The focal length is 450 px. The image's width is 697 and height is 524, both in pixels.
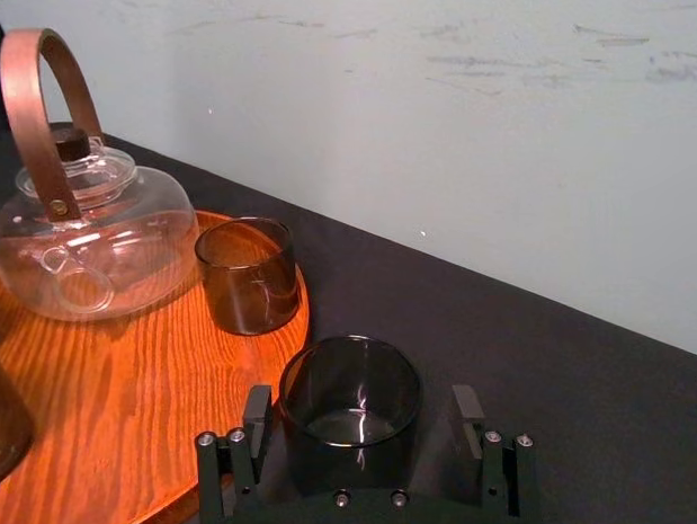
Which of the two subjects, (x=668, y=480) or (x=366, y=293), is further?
(x=366, y=293)

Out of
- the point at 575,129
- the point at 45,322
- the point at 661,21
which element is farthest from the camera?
the point at 45,322

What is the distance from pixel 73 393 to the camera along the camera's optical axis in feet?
0.861

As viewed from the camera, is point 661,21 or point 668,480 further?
point 661,21

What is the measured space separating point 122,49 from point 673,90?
0.606 metres

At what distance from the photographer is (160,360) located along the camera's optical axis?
0.284 m

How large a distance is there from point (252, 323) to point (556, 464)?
0.641 feet

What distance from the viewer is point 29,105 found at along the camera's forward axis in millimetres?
238

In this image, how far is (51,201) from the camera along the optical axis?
0.858 feet

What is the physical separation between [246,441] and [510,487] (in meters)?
0.090

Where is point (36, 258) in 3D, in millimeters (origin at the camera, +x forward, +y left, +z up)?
(277, 198, 2)

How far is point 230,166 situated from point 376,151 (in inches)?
8.76

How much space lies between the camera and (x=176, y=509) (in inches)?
7.75

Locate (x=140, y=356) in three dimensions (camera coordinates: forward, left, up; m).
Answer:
(0.288, 0.136, -0.062)

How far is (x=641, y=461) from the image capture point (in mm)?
226

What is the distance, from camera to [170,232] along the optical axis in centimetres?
31.9

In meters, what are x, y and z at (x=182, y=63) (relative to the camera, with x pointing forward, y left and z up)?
(0.508, 0.191, 0.228)

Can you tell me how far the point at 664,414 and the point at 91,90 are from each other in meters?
0.794

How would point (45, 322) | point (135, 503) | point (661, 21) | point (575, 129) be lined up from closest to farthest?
point (135, 503), point (661, 21), point (575, 129), point (45, 322)

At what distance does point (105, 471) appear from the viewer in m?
0.221

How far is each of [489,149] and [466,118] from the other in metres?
0.028

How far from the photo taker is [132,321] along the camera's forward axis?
317 millimetres

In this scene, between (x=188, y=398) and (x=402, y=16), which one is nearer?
(x=188, y=398)
